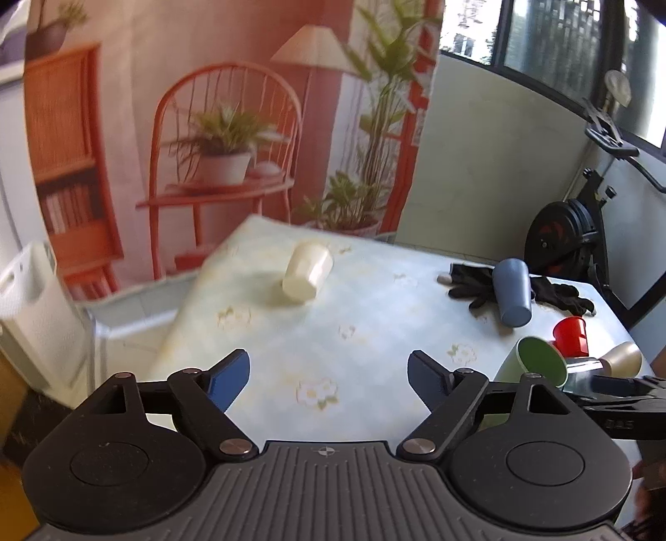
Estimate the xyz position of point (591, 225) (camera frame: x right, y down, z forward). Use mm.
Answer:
(1098, -231, 930)

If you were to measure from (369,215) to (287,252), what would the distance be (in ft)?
2.204

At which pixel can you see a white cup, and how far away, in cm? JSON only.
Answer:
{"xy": [307, 276], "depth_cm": 39.5}

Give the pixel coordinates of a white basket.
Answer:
(38, 321)

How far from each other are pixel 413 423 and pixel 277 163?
0.758 metres

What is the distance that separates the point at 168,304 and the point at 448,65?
4.739 feet

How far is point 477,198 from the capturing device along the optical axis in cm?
140.3

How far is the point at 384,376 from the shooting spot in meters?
0.342

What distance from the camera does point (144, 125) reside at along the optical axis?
0.563m

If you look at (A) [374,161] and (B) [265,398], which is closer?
(B) [265,398]

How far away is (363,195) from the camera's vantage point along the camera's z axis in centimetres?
105.6

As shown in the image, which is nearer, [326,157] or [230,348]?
[230,348]

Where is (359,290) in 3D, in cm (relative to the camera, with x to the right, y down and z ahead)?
(4.7, 1.3, 46.4)

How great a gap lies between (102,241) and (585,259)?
66.35 inches

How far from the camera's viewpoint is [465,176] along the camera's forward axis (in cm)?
133.7

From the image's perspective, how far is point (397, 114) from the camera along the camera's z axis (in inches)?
36.00

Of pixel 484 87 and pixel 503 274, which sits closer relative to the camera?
pixel 503 274

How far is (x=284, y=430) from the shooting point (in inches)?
10.76

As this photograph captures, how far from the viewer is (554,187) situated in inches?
51.14
